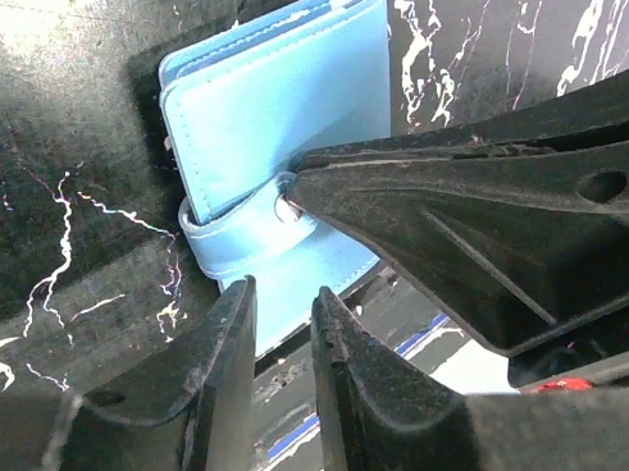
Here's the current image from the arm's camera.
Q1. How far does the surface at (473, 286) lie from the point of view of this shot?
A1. 167mm

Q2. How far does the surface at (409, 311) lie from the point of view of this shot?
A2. 320mm

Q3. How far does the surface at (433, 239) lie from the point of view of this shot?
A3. 158mm

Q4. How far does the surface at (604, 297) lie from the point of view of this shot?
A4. 135mm

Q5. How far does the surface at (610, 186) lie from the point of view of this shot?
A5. 119mm

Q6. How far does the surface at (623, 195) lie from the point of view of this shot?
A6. 114mm

